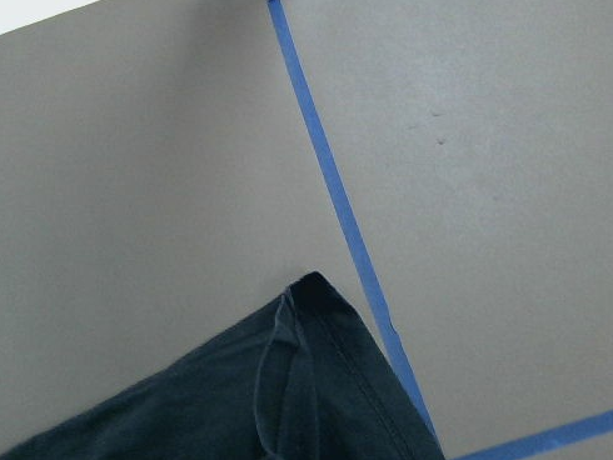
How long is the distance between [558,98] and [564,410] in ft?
0.662

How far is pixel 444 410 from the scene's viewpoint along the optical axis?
12.49 inches

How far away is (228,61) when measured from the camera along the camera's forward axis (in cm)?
43.7

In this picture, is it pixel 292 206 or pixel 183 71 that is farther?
pixel 183 71

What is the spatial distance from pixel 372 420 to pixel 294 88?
237 millimetres

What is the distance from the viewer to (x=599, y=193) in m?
0.358

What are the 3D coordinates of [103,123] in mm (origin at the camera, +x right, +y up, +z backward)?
(-151, 80, -431)

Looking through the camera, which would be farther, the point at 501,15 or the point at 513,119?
the point at 501,15

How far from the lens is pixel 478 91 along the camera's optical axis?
39.8 centimetres

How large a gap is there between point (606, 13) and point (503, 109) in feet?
0.347

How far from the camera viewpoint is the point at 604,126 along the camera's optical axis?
0.375 metres

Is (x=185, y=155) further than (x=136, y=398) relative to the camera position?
Yes

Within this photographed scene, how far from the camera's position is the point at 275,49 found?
0.435 meters

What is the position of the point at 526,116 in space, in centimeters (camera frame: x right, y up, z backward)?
(14.4, 7.4, -38.5)

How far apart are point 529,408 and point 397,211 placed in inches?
5.44

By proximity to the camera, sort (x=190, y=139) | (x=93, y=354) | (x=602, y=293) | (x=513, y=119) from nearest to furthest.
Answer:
(x=602, y=293) < (x=93, y=354) < (x=513, y=119) < (x=190, y=139)

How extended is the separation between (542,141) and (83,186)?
0.314 metres

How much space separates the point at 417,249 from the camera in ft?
1.176

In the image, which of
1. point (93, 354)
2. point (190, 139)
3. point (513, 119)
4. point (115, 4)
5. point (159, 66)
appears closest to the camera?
point (93, 354)

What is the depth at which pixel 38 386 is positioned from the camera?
358mm

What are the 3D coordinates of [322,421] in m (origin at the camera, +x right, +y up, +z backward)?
(0.008, -0.103, -0.308)

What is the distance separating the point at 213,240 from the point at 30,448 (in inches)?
6.56

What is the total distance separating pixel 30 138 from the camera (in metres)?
0.436
